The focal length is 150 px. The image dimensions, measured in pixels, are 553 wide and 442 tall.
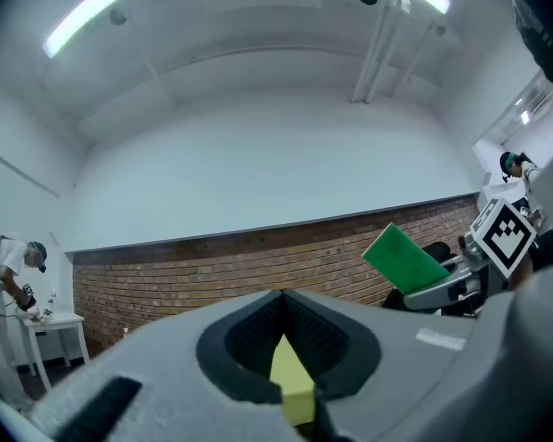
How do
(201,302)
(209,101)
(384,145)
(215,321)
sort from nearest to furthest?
1. (215,321)
2. (201,302)
3. (384,145)
4. (209,101)

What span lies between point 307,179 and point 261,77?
1393 millimetres

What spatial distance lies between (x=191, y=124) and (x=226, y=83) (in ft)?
2.09

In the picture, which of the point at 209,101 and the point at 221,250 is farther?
the point at 209,101

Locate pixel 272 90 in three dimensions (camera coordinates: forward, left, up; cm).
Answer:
(144.0, 4.3, 152.3)

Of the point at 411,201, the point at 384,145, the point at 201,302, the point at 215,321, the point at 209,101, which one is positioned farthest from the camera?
the point at 209,101

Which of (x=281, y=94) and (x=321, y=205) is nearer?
(x=321, y=205)

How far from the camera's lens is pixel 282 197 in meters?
1.03

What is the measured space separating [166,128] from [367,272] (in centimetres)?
237.5

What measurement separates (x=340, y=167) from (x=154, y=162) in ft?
5.49

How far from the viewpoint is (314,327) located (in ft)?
0.24

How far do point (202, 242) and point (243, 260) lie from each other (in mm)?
352

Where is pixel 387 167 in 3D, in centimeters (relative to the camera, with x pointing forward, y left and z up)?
(113.0, -99.1, 47.7)

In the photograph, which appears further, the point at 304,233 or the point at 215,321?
the point at 304,233

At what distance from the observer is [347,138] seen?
4.005 ft

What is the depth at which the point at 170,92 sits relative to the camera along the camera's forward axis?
1.21 m

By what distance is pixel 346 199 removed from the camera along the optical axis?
1.03 meters

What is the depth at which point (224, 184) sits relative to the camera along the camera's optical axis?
3.500 feet

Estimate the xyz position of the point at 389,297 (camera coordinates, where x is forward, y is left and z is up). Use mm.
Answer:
(761, -704, -485)

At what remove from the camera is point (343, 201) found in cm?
102.6

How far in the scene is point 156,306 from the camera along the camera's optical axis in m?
0.92

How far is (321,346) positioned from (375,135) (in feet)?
5.93

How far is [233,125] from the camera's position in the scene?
49.58 inches
